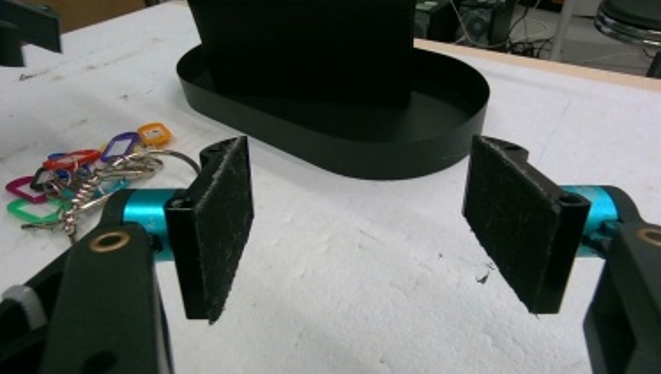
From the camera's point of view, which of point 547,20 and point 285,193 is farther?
point 547,20

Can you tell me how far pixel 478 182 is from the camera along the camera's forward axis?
0.338 feet

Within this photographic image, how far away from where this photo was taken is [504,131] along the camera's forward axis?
11.31 inches

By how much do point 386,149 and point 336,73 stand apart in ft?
0.374

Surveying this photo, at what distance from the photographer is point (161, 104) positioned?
365 millimetres

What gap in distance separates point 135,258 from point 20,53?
0.744ft

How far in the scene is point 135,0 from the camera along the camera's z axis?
1593 millimetres

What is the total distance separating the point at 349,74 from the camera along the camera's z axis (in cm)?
31.8

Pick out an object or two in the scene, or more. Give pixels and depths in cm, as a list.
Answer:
- keys (87,173): 26.5 cm
- wallet (303,41): 31.1 cm
- tray (432,150): 24.0 cm

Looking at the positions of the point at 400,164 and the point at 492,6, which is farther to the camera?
the point at 492,6

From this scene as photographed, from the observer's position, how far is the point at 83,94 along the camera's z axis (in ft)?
1.306

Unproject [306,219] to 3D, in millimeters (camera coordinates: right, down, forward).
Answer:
(-14, 20, 231)

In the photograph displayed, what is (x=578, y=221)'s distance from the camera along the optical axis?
0.071 metres

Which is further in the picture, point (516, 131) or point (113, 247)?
point (516, 131)

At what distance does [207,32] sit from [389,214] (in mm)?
231

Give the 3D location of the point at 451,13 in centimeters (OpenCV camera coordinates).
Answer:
(54.3, -78.1, 171.4)

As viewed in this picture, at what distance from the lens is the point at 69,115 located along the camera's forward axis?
36.2 cm

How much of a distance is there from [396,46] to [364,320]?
0.206 meters
